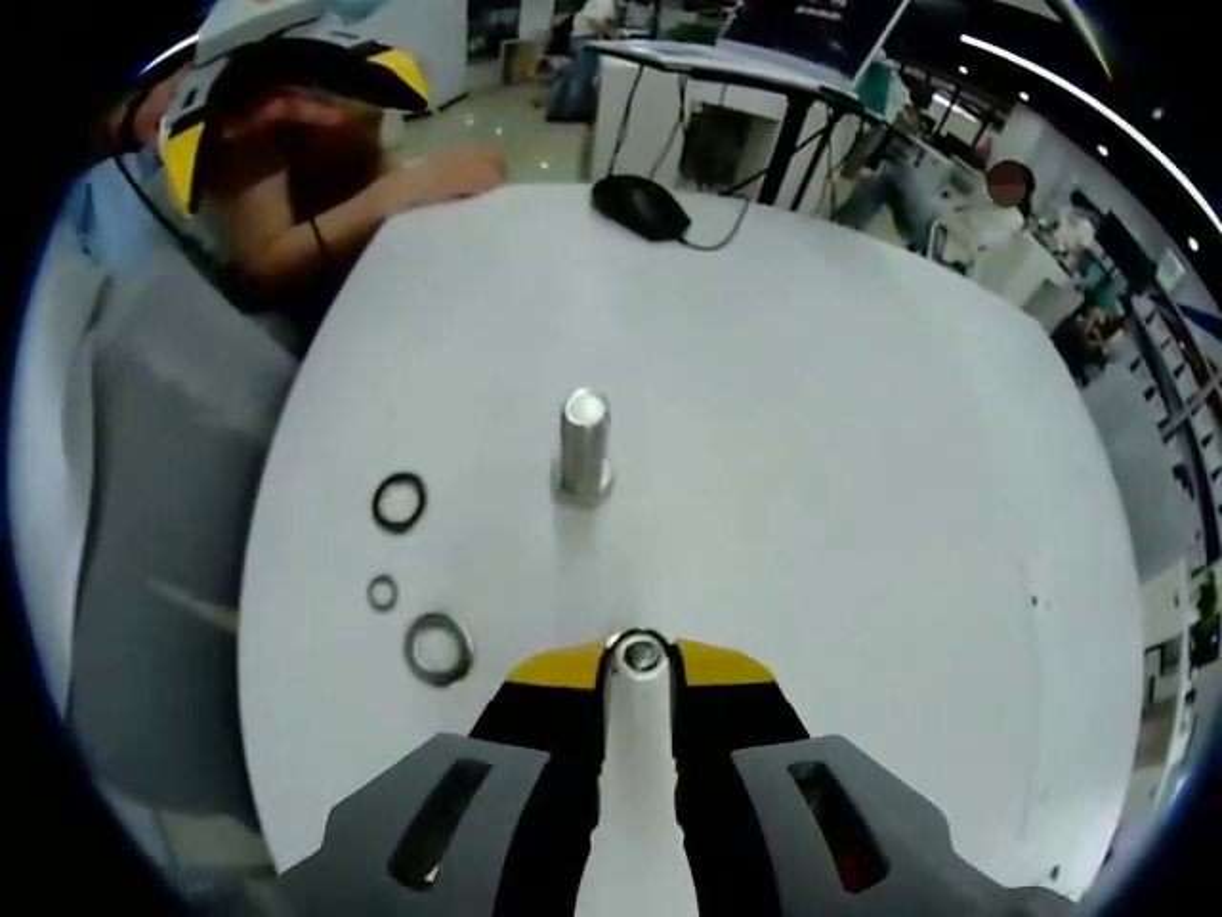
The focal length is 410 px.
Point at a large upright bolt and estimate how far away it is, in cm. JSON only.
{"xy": [585, 444], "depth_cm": 16.0}
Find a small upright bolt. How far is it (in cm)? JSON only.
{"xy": [636, 656], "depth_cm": 12.6}
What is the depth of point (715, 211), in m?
0.370
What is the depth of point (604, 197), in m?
0.328
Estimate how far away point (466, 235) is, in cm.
30.8
